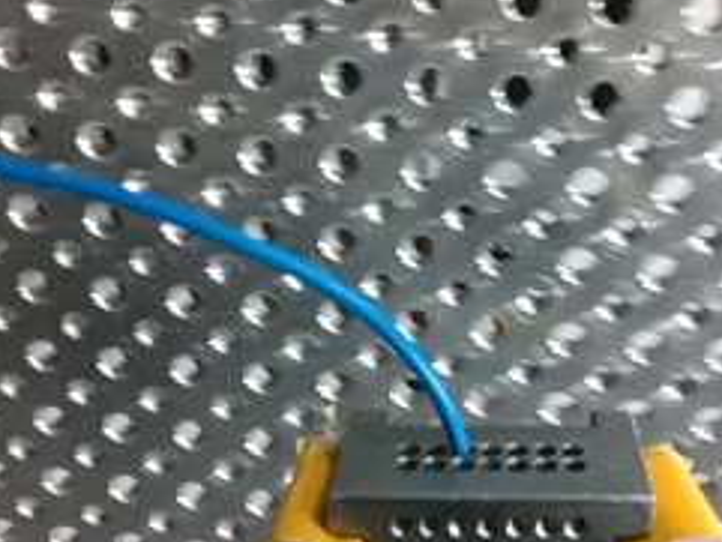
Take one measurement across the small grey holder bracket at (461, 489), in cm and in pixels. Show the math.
Actual size ≈ 4.0 cm
Endpoints: (331, 489), (648, 489)
Size in pixels = 648 - 331 = 317 px
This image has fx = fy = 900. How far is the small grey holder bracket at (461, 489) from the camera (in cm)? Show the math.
Distance = focal length × actual size / size in pixels = 900 × 4.0 / 317 = 11.4 cm
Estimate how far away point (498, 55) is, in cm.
20.4
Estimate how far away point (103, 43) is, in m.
0.211
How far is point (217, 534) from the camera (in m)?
0.264
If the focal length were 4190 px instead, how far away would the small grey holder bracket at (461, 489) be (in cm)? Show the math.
Distance = focal length × actual size / size in pixels = 4190 × 4.0 / 317 = 52.9 cm
